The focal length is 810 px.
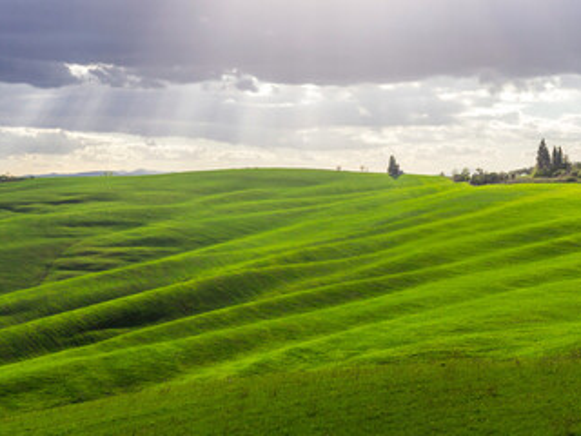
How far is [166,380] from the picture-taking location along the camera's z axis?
2311 inches

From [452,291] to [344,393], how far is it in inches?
1343

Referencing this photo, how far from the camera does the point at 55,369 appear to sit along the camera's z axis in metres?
61.2

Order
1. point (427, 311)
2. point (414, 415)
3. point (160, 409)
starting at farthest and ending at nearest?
1. point (427, 311)
2. point (160, 409)
3. point (414, 415)

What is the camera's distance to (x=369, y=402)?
40797 millimetres

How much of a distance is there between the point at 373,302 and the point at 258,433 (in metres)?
37.6

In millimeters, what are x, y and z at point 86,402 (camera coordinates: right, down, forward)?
(-13529, 12250, 54300)

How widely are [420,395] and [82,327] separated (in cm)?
4753

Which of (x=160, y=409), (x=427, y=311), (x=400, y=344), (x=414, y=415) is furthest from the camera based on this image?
(x=427, y=311)

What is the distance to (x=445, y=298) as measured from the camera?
72091mm

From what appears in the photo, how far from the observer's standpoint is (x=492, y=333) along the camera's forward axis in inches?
2199

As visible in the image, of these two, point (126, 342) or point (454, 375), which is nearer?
point (454, 375)

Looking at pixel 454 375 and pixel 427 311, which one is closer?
pixel 454 375

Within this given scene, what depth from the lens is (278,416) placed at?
4026 centimetres

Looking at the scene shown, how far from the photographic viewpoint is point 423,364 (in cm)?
4948

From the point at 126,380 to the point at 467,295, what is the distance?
31.4 meters

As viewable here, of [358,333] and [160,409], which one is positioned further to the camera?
[358,333]

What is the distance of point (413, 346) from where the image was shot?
5526 centimetres

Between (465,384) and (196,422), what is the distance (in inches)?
552

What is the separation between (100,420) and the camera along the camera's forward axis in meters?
44.8

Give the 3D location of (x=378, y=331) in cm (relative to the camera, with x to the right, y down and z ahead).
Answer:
(676, 868, 6172)

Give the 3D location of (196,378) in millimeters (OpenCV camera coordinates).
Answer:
(-6453, 11160, 56482)

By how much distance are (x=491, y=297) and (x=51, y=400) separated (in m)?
37.3
